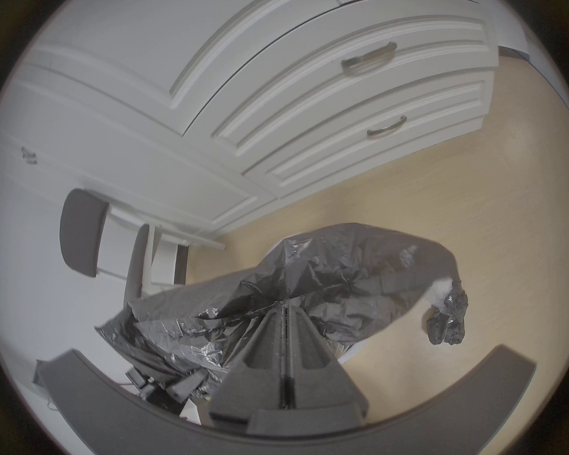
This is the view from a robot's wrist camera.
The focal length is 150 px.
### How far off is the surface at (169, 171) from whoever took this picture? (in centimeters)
37.4 cm.

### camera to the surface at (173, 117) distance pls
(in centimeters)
23.9 cm.

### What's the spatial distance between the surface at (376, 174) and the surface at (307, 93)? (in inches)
13.5 in.

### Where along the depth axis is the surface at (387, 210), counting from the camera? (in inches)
15.8 in.

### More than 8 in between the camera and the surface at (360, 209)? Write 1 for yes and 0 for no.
1

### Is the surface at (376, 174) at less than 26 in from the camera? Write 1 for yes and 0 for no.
1

